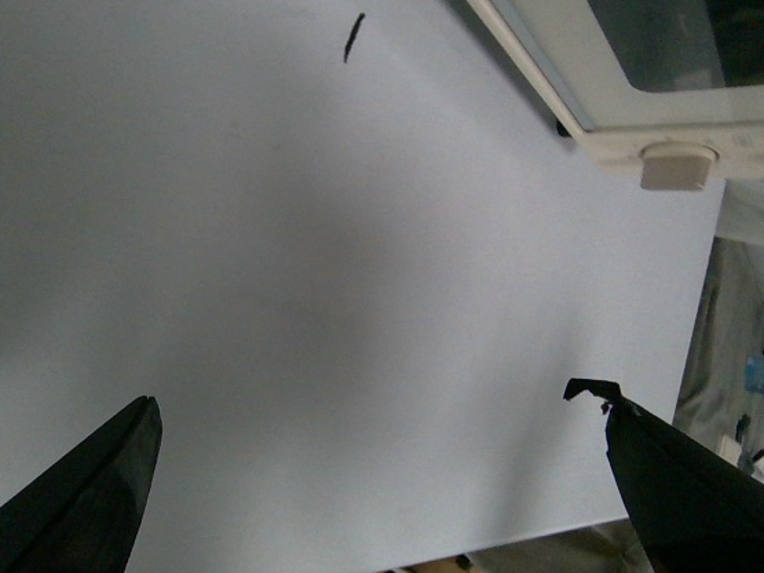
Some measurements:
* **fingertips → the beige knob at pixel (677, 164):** 25.8 cm
